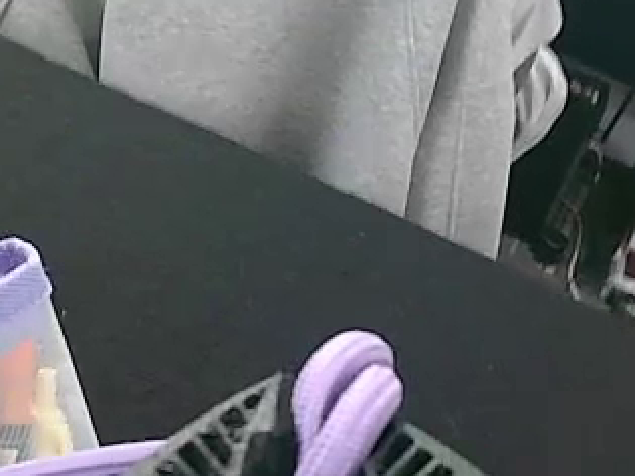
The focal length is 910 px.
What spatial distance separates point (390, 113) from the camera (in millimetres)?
714

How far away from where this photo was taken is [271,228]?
601mm

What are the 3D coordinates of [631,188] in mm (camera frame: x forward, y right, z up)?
(2082, 737, 116)

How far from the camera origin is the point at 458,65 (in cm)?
70.4

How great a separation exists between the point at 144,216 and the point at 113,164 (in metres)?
0.059

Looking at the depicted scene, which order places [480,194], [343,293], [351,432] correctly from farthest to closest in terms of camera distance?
[480,194], [343,293], [351,432]

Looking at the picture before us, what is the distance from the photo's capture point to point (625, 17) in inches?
74.13

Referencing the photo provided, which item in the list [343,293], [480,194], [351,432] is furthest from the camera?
[480,194]

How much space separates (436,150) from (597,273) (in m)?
1.479

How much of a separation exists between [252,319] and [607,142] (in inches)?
67.32

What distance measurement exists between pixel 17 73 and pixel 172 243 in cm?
21.9

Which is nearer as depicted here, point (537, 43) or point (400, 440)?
point (400, 440)

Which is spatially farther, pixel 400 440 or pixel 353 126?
pixel 353 126

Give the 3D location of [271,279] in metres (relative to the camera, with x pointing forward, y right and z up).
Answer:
(0.559, -0.028, -0.026)

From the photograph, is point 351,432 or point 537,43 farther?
point 537,43

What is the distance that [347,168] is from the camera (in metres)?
0.750

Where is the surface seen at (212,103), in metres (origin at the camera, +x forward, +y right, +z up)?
(0.748, -0.085, 0.109)

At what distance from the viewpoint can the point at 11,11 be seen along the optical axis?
2.508ft

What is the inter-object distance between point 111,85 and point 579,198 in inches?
64.60

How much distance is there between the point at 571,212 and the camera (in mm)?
2135

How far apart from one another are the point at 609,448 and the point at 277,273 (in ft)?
0.730

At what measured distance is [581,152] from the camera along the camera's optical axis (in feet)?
6.523

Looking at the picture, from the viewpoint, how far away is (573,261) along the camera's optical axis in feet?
6.926
